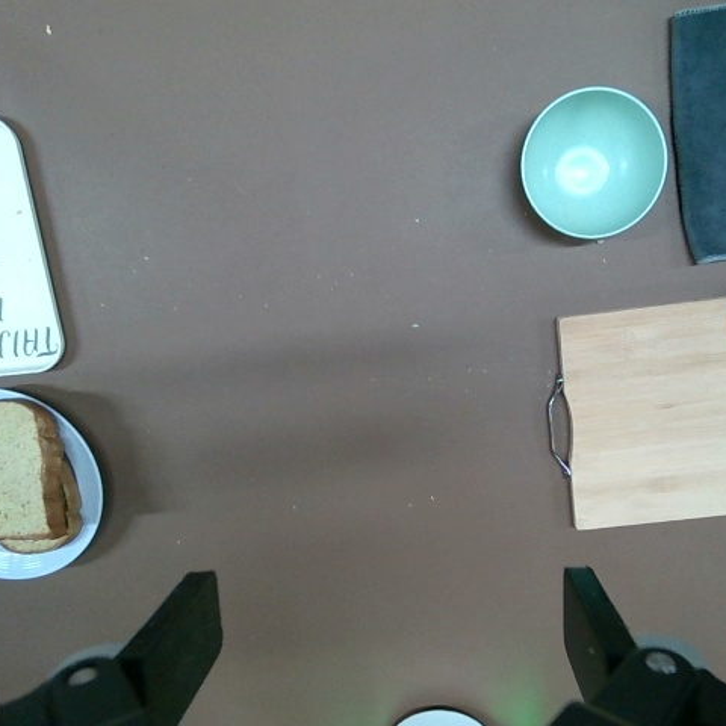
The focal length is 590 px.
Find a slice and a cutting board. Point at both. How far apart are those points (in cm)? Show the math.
Slice: pixel (12, 452), depth: about 58.1 cm
Cutting board: pixel (681, 416), depth: about 61.9 cm
Gap across the image: about 68.6 cm
Depth gap = 61.9 - 58.1 = 3.8 cm
Total distance = sqrt(gap across the image^2 + depth gap^2) = sqrt(68.6^2 + 3.8^2) = 68.7 cm
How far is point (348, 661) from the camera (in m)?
0.694
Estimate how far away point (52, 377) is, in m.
0.637
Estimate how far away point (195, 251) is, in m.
0.605
